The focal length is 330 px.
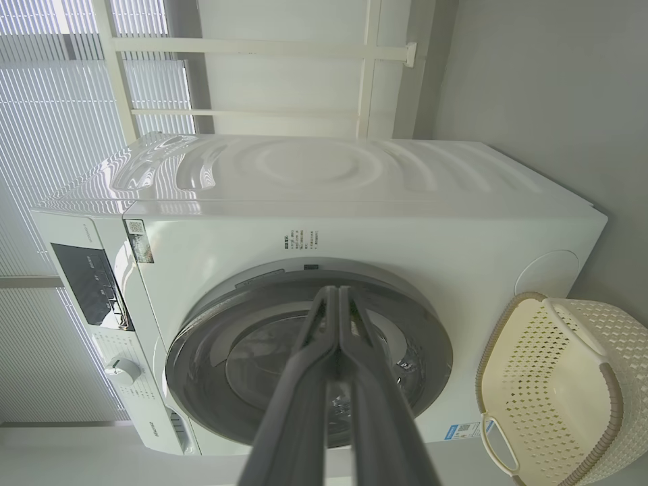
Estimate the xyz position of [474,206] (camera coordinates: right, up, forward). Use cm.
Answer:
(22.4, 5.4, 50.2)

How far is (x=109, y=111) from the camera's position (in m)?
1.431

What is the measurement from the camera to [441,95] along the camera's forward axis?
1156 millimetres

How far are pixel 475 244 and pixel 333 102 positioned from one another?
1.075 metres

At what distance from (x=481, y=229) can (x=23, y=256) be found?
2.176 meters

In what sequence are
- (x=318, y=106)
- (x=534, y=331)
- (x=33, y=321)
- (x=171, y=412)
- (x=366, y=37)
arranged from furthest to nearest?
(x=33, y=321), (x=318, y=106), (x=366, y=37), (x=171, y=412), (x=534, y=331)

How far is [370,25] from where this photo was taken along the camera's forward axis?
46.96 inches

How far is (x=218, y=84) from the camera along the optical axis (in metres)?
1.339

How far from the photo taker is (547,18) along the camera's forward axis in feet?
2.186

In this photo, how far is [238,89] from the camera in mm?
1352

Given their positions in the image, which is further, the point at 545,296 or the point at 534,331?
the point at 534,331

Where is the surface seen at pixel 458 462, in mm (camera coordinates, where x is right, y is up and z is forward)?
(414, -676, 963)

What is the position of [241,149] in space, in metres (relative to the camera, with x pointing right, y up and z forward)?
(-0.176, 0.196, 0.717)

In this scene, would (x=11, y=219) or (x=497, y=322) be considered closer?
(x=497, y=322)

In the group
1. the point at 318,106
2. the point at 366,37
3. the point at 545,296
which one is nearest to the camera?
the point at 545,296

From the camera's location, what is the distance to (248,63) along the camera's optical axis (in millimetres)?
1307

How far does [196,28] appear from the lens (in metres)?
1.225

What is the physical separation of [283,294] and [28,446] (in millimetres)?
2831

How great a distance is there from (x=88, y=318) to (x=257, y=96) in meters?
1.102

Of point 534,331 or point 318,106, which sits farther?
point 318,106

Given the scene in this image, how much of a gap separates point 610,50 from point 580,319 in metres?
0.436

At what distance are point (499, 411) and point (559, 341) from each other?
0.174 m

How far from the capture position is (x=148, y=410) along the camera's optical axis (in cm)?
63.9
